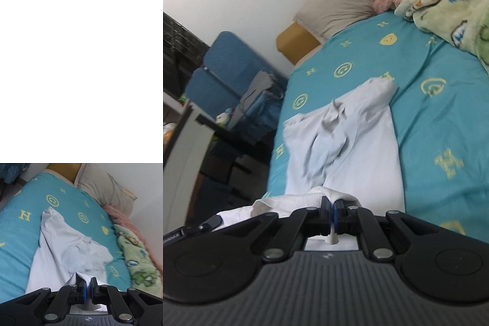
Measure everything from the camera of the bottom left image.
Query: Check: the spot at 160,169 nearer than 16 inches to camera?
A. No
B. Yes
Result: A
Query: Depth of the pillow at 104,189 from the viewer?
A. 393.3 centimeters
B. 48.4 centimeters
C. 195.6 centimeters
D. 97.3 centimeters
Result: D
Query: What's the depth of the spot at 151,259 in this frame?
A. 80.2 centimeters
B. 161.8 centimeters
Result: A
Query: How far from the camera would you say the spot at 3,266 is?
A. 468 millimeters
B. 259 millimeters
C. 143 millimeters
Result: B
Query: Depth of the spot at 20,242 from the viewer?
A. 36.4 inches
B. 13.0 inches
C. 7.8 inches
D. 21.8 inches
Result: B
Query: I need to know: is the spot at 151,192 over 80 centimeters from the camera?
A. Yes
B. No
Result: A
